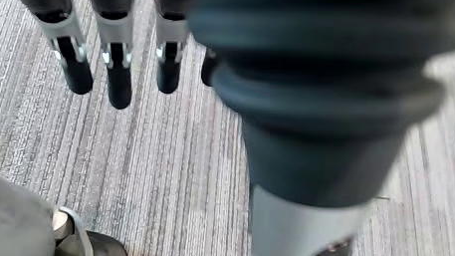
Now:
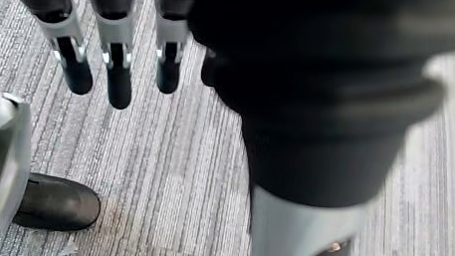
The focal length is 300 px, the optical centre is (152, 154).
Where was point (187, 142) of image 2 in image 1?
[204, 178]
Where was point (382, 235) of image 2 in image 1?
[415, 247]
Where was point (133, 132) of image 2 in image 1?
[152, 174]
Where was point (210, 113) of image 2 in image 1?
[223, 145]
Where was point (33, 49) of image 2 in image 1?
[53, 110]
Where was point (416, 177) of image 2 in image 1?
[442, 183]
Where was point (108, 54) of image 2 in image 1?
on the gripper
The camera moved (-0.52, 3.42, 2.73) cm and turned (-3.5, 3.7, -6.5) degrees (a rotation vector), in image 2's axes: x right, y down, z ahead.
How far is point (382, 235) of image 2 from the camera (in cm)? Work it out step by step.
In image 1: (415, 247)
Lens distortion: small
Without the rotation = (415, 247) rotated by (3.5, -3.7, 6.5) degrees = (368, 249)
Disparity in x = 368 − 382 = -14 px
Pixels from centre = 368 − 152 = 216 px
Depth = (focal length × move right − pixels from centre × move ahead) / disparity = (300 × (-0.52) − 216 × 2.73) / (-14) = (-156 − 589.68) / (-14) = -745.68 / (-14) = 53.3 cm
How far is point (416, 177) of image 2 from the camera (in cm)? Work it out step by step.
In image 1: (442, 183)
Lens distortion: small
Without the rotation = (442, 183) rotated by (3.5, -3.7, 6.5) degrees = (401, 193)
Disparity in y = 193 − 177 = 16 px
Pixels from centre = 193 − 154 = 39 px
Depth = (focal length × move down − pixels from centre × move ahead) / disparity = (300 × 3.42 − 39 × 2.73) / 16 = (1026 − 106.47) / 16 = 919.53 / 16 = 57.5 cm
